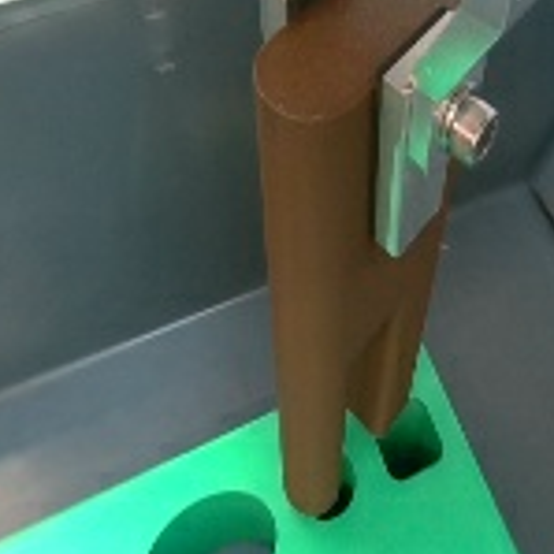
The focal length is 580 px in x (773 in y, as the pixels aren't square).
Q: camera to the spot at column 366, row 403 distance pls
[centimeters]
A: Somewhere near 22.1 cm.
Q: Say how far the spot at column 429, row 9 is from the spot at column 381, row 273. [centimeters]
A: Estimated: 5.3 cm.
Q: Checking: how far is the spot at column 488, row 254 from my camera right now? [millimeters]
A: About 359 mm.
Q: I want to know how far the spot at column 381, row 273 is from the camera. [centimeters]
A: Somewhere near 15.5 cm.
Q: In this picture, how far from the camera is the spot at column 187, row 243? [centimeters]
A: Estimated at 33.7 cm.
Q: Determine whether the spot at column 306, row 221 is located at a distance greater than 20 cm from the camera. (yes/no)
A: No
